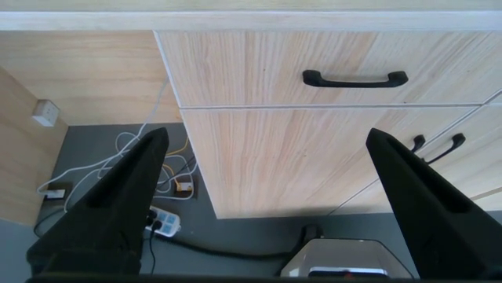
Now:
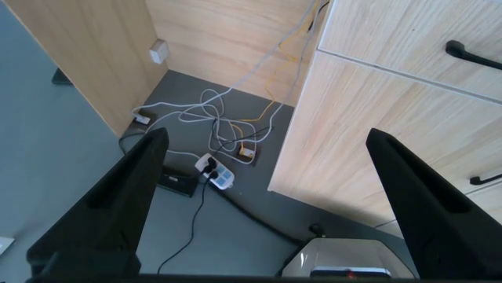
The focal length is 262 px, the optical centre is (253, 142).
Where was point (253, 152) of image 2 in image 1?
[191, 183]
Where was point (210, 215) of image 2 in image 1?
[167, 268]
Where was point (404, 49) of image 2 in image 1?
[266, 88]
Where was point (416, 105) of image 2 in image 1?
[306, 126]
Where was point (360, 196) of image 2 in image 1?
[302, 199]
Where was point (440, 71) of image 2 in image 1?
[311, 95]
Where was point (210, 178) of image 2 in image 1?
[154, 230]
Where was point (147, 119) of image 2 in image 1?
[62, 192]
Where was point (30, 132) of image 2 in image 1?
out of view
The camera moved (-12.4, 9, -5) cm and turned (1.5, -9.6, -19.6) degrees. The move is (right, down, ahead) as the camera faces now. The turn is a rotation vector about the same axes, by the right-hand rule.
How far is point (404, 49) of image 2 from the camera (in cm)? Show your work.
Match in image 1: (266, 88)
Lens distortion: small
With the camera's turn undone = (266, 88) rotated by (-1.5, 9.6, 19.6) degrees = (327, 109)
Disparity in x = 327 - 404 = -77 px
Pixels from centre = 327 - 253 = 74 px
Depth = (focal length · move right - pixels from centre · move ahead) / disparity = (262 · (-12.4) - 74 · (-5)) / (-77) = (-3248.8 - (-370)) / (-77) = -2878.8 / (-77) = 37.4 cm
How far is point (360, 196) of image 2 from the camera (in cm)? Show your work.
Match in image 1: (302, 199)
Lens distortion: small
With the camera's turn undone = (302, 199) rotated by (-1.5, 9.6, 19.6) degrees = (324, 230)
Disparity in x = 324 - 360 = -36 px
Pixels from centre = 324 - 253 = 71 px
Depth = (focal length · move right - pixels from centre · move ahead) / disparity = (262 · (-12.4) - 71 · (-5)) / (-36) = (-3248.8 - (-355)) / (-36) = -2893.8 / (-36) = 80.4 cm
